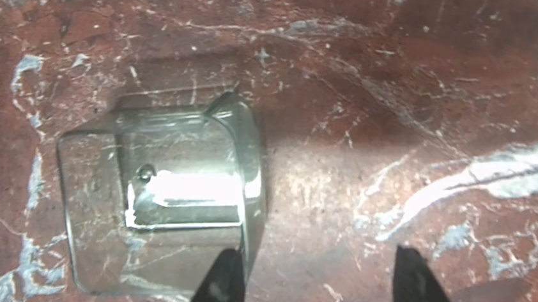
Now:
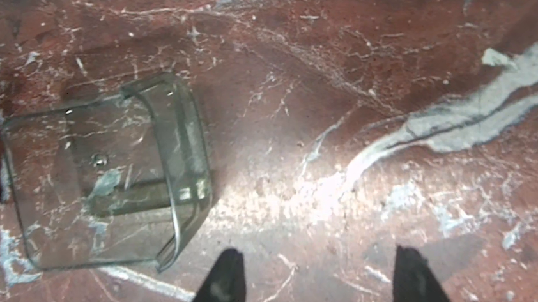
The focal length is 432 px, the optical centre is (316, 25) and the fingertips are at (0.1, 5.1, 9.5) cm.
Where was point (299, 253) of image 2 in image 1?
[346, 284]
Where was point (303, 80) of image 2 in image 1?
[370, 114]
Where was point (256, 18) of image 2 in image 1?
[330, 47]
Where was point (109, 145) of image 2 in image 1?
[157, 160]
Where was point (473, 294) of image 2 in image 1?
out of view
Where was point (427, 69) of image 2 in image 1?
[496, 116]
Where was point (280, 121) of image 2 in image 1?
[343, 153]
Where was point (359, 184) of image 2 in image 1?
[415, 222]
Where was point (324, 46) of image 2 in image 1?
[397, 83]
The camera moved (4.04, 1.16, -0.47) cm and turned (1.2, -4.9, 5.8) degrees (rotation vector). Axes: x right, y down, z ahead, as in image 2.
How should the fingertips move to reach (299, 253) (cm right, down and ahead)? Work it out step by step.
Same point in image 1: (346, 284)
Lens distortion: small
With the camera's turn undone = (346, 284) rotated by (-1.2, 4.9, -5.8) degrees = (411, 293)
Parallax in x = 411 - 299 = 112 px
Pixels from centre = 411 - 316 = 95 px
Depth = (focal length * move right - pixels from centre * move ahead) / parallax = (432 * 4.04 - 95 * (-0.47)) / 112 = (1745.28 - (-44.65)) / 112 = 1789.93 / 112 = 16.0 cm
Right of the camera: about -0.7 cm
Down from the camera: about 7.9 cm
From the fingertips = (right, down, depth) - fingertips = (-0.7, 7.9, 16.0) - (0.1, 5.1, 9.5) = (-0.8, 2.8, 6.5) cm
Would the fingertips close on that exact spot? no
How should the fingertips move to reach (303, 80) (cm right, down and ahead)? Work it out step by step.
Same point in image 1: (370, 114)
Lens distortion: small
With the camera's turn undone = (370, 114) rotated by (-1.2, 4.9, -5.8) degrees = (418, 117)
Parallax in x = 418 - 303 = 115 px
Pixels from centre = 418 - 316 = 102 px
Depth = (focal length * move right - pixels from centre * move ahead) / parallax = (432 * 4.04 - 102 * (-0.47)) / 115 = (1745.28 - (-47.94)) / 115 = 1793.22 / 115 = 15.6 cm
Right of the camera = (x - centre x) * depth / focal length = (303 - 316) * 15.6 / 432 = -0.5 cm
Down from the camera = (y - centre y) * depth / focal length = (80 - 25) * 15.6 / 432 = 2.0 cm
From the fingertips = (right, down, depth) - fingertips = (-0.5, 2.0, 15.6) - (0.1, 5.1, 9.5) = (-0.6, -3.1, 6.1) cm
Would the fingertips close on that exact spot? no
